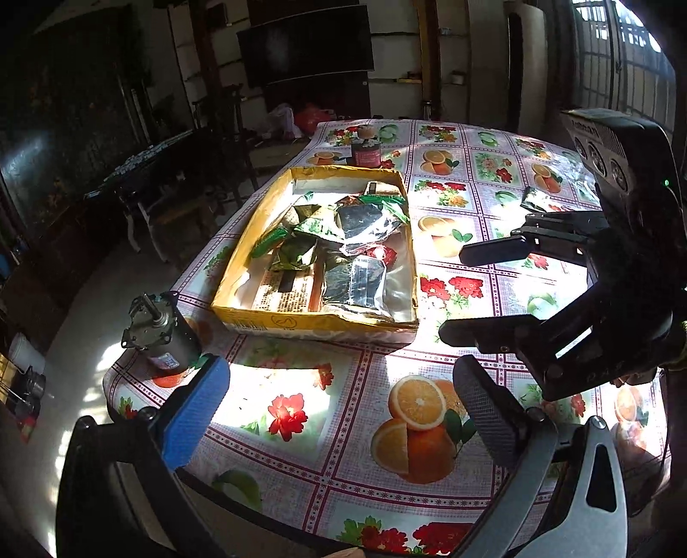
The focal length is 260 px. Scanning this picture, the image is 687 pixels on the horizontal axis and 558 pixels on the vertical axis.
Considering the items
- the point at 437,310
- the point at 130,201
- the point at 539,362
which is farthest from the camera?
the point at 130,201

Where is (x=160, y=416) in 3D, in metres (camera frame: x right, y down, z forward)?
(-0.058, 0.043, 0.062)

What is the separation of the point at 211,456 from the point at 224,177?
1941 millimetres

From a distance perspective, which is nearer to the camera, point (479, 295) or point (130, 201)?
point (479, 295)

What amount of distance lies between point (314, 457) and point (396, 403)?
0.246 ft

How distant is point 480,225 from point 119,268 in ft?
8.018

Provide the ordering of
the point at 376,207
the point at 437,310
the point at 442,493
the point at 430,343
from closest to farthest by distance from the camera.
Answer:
the point at 442,493 < the point at 430,343 < the point at 437,310 < the point at 376,207

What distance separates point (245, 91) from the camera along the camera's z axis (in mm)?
2046

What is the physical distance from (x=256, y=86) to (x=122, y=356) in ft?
9.051

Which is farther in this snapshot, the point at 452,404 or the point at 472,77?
the point at 472,77

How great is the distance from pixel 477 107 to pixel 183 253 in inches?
98.70

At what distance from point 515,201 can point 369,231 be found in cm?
30.2

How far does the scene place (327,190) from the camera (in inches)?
16.54

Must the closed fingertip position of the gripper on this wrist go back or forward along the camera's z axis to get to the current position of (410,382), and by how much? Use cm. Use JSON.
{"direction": "forward", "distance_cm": 6.9}

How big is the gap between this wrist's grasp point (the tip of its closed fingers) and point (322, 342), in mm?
107

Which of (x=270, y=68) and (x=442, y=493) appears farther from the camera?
(x=270, y=68)

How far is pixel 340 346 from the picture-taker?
0.230 m

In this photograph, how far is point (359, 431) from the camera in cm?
17.3

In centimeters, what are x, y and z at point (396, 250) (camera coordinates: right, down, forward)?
(6.3, -3.7, 29.8)

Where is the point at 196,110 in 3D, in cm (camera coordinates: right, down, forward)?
(-156.8, -187.2, 209.6)

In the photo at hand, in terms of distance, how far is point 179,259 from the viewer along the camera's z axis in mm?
1441

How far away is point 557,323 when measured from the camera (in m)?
0.091

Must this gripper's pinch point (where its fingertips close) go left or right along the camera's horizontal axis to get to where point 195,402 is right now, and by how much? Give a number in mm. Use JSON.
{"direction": "left", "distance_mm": 51}

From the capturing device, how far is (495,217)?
33.9 cm

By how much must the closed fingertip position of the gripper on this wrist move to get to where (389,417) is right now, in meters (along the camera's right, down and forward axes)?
(0.037, 0.067, 0.049)

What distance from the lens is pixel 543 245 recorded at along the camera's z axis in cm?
13.8

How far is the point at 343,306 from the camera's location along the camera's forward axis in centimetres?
23.0
